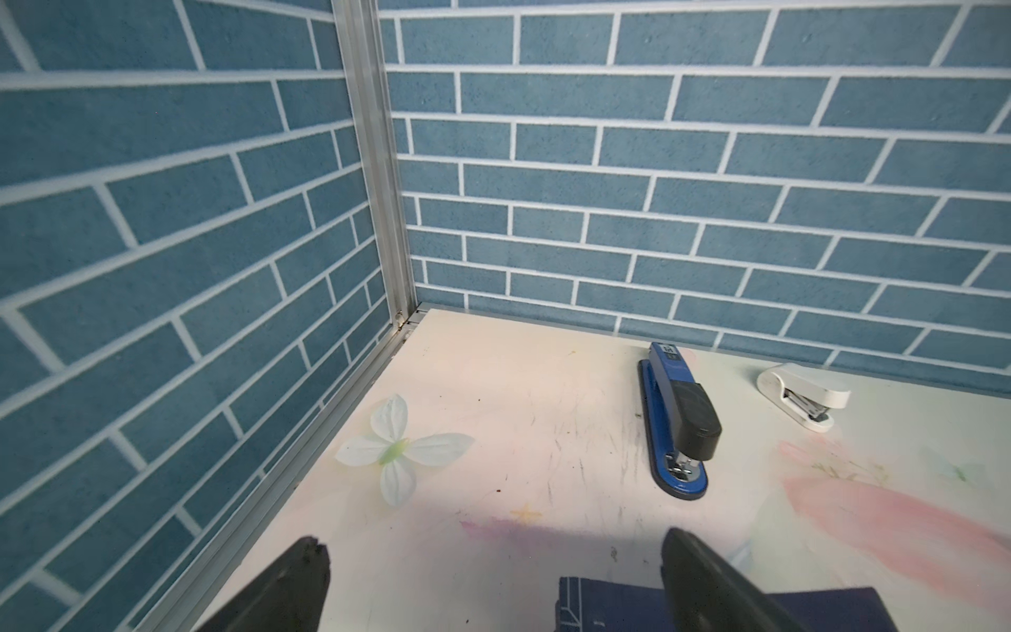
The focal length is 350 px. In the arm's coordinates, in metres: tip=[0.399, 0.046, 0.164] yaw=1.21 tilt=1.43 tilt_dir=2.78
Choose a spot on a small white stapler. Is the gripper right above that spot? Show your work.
Small white stapler: at (803, 394)
Spot straight below the gripper: below the image
Gap right in the image ≈ 0.286 m
Gap up in the image ≈ 0.187 m
Image right, in the arm's axes = (cos(yaw), sin(yaw)) = (cos(1.21), sin(1.21)) = (0.353, 0.936)
Image up, in the arm's axes = (-sin(yaw), cos(yaw)) = (-0.936, 0.353)
Move = gap right × image right + gap up × image up = 0.286 × (0.353, 0.936) + 0.187 × (-0.936, 0.353) = (-0.074, 0.334) m
New position = tip + move = (0.399, 0.046) + (-0.074, 0.334) = (0.325, 0.380) m
Length of the move = √((-0.074)² + 0.334²) = 0.342 m
Lined up (within 0.02 m)? 0.342 ≥ 0.02, so no
